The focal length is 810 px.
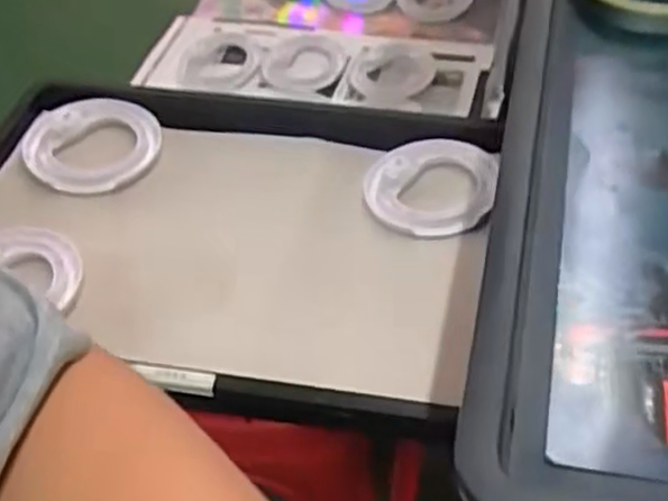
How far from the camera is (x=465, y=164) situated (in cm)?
81.5

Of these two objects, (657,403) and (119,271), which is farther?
(119,271)

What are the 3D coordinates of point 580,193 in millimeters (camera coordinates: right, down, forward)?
(146, -34, 465)

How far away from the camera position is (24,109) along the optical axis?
36.40 inches

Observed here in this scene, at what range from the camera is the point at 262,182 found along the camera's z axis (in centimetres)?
83.7

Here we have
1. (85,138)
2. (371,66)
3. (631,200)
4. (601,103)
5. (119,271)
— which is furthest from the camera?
(371,66)

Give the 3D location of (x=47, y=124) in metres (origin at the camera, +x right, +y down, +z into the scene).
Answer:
(-0.295, -0.131, 0.876)

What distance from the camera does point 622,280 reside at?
41.1 cm

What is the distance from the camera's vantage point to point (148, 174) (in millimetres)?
855

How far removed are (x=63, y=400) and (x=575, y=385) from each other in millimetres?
222

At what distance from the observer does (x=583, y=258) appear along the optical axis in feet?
1.401

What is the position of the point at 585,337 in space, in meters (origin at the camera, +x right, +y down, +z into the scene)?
(0.125, 0.043, 0.389)

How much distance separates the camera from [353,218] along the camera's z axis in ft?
2.567

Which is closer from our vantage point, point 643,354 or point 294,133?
point 643,354

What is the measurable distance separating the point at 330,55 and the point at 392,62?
0.101m

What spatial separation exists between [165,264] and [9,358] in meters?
0.490

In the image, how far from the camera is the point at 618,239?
432mm

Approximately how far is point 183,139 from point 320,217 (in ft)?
0.672

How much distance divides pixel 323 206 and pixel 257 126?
144 millimetres

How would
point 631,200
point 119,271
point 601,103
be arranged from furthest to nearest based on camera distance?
point 119,271, point 601,103, point 631,200

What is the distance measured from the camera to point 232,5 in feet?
5.153

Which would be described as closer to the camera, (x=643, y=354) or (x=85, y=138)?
(x=643, y=354)

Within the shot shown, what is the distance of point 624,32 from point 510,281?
0.306 metres
